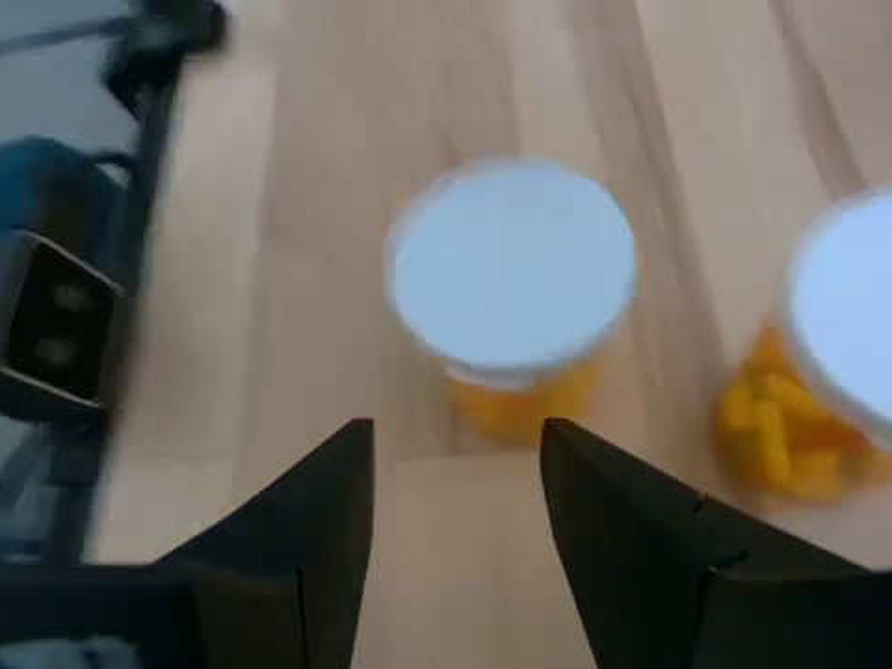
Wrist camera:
[request] does the gripper need to shift right to line up with the white cap at pixel 510,242
(Y/N)
[reply] Y
[request] Vertically, in the gripper's view, how far is the white cap at pixel 510,242 from the jaws' center line?
[reply] 32 millimeters up
[request] Along the direction of approach, how far does the white cap at pixel 510,242 lie ahead of the tips?
[reply] about 18 millimeters
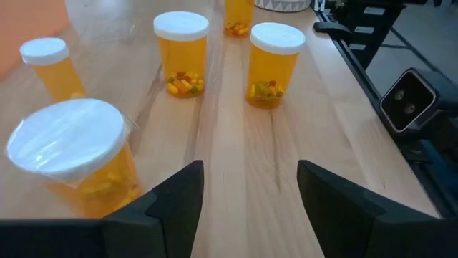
[request] does the gripper need to shift right to line up with the white cap at pixel 180,26
(Y/N)
[reply] N
[request] Vertically, in the gripper's view, how far is the white cap at pixel 180,26 from the jaws' center line?
[reply] 71 millimeters up
[request] Along the direction of approach, how far does the white cap at pixel 180,26 lie ahead of the tips?
[reply] about 104 millimeters
